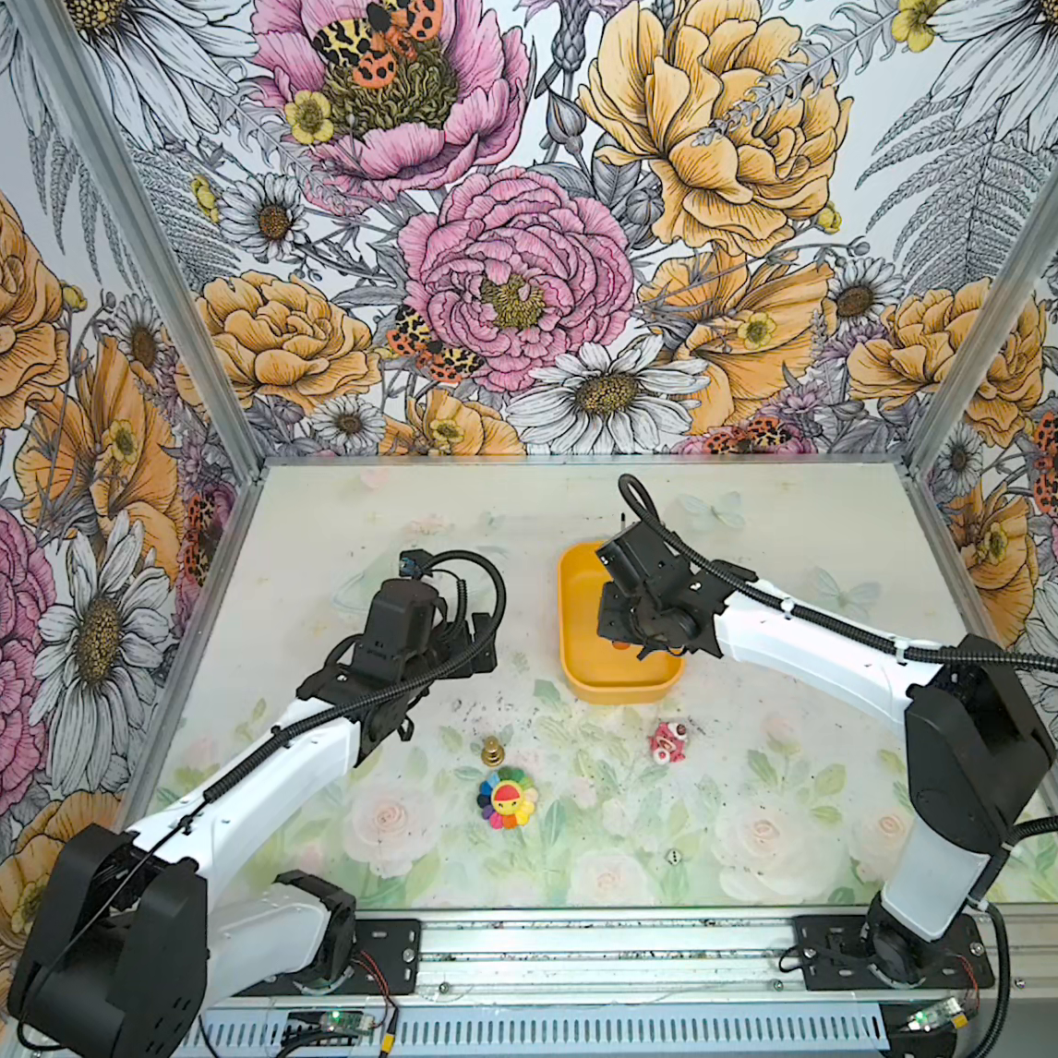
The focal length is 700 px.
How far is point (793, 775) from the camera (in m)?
0.89
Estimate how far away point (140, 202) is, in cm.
90.6
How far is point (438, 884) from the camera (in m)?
0.80
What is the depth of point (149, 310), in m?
0.98
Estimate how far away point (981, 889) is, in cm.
58.3
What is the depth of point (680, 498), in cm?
119.1
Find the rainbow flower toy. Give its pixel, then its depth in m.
(507, 796), 0.851 m
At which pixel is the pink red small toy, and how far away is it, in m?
(667, 741), 0.864 m
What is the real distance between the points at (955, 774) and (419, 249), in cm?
88.3
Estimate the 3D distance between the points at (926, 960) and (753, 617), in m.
0.37
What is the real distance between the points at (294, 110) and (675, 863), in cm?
100.2
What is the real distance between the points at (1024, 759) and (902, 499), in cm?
79.2
